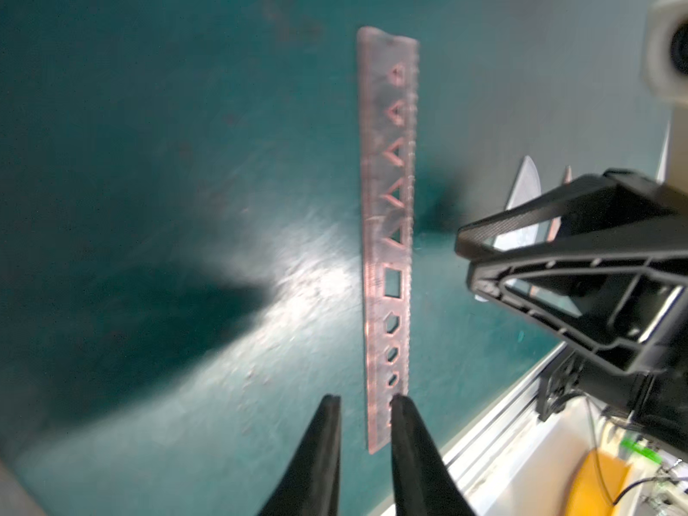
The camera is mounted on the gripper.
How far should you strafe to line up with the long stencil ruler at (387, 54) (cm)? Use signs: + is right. 0.8
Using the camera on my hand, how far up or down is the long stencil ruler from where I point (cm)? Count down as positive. -10.3
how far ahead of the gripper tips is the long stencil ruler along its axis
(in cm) 8.3
